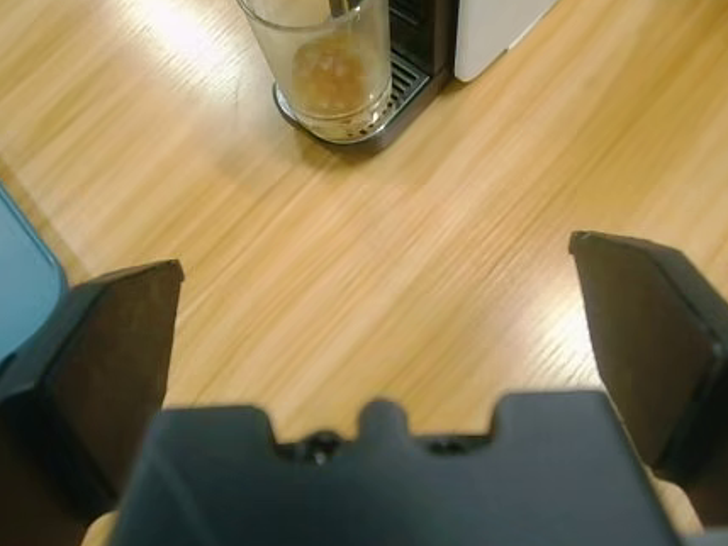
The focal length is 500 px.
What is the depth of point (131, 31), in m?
0.373
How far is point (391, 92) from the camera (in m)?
0.301
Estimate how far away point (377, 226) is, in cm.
30.9
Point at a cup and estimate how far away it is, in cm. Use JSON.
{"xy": [323, 41], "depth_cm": 23.6}
